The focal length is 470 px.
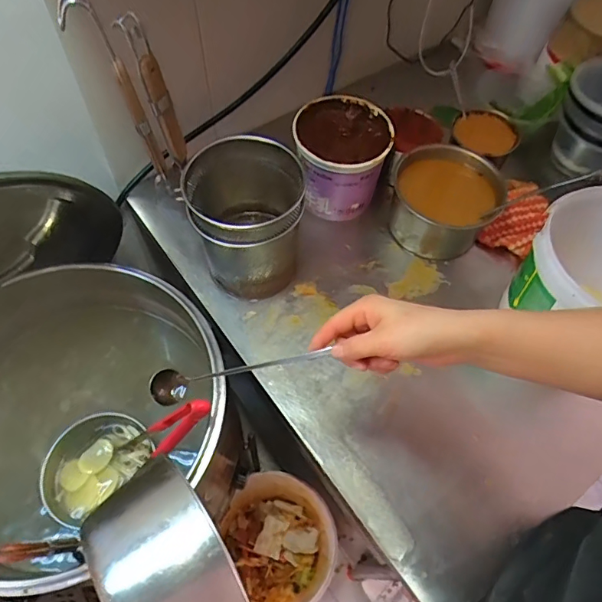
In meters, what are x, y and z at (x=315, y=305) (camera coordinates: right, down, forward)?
(0.023, 0.007, 0.743)

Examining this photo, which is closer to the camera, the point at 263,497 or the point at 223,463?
the point at 223,463

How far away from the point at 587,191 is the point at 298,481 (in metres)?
0.821

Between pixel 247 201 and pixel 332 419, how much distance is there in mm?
362

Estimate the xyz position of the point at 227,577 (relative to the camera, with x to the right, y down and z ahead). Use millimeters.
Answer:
(-55, 206, 353)

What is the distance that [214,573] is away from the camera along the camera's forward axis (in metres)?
0.352

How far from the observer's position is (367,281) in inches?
30.23

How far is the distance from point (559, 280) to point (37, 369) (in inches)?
30.11

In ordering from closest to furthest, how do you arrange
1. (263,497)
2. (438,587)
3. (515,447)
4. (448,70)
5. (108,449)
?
(438,587) < (515,447) < (108,449) < (448,70) < (263,497)

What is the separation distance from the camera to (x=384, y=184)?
89.5 centimetres

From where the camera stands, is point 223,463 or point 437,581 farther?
point 223,463

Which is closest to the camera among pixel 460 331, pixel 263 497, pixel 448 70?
pixel 460 331

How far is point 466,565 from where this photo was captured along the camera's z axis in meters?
0.570

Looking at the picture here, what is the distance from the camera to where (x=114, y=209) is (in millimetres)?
728

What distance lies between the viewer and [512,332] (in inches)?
16.44

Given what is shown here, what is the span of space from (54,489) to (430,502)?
522 millimetres

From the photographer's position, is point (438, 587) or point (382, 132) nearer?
point (438, 587)

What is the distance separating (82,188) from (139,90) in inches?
7.54

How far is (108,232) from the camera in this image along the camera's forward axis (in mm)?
744

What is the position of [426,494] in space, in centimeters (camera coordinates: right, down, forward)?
(16.2, 25.0, 61.3)

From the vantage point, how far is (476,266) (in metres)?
0.823

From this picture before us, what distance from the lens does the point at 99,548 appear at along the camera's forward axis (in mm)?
369

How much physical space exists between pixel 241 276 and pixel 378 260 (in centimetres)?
23.8
